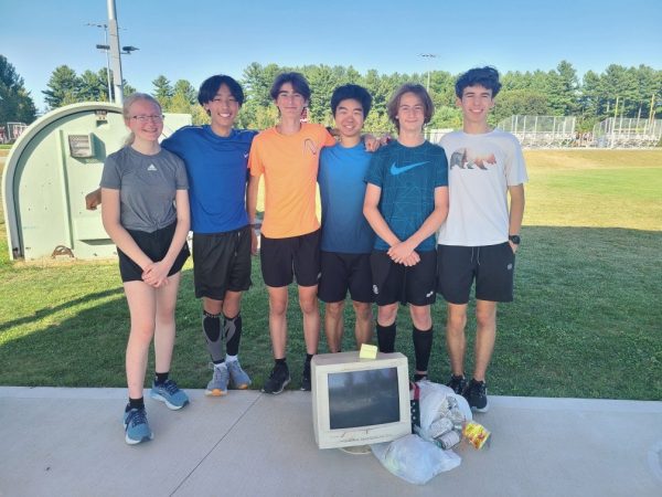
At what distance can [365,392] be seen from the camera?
2766mm

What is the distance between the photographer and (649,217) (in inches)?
461

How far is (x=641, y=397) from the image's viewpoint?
341 centimetres

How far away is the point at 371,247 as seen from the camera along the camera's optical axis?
3.27 m

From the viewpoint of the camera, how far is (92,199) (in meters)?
3.08

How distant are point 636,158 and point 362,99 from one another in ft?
133

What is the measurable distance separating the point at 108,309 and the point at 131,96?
3.08 meters

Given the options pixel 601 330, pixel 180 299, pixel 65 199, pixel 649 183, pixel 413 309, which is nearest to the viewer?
pixel 413 309

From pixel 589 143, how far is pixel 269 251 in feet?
218

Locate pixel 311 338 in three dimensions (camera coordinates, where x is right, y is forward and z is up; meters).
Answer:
(-0.13, 3.47, -0.63)

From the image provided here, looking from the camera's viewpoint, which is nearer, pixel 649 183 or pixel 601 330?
pixel 601 330

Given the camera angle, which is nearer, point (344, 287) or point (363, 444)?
point (363, 444)

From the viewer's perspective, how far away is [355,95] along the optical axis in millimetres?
3164

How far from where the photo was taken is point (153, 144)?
2.97 meters

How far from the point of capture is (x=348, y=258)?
3.28 metres

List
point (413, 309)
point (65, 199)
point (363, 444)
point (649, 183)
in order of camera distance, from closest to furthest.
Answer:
1. point (363, 444)
2. point (413, 309)
3. point (65, 199)
4. point (649, 183)

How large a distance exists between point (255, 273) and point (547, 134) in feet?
188

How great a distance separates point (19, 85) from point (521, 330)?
82664mm

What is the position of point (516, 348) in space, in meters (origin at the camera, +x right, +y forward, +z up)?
(1.58, 4.24, -0.85)

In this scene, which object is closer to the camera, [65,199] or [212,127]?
[212,127]

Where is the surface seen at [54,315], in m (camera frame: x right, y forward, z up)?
(-2.86, 5.16, -0.69)

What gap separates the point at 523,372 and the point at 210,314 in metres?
2.38

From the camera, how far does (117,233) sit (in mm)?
2805
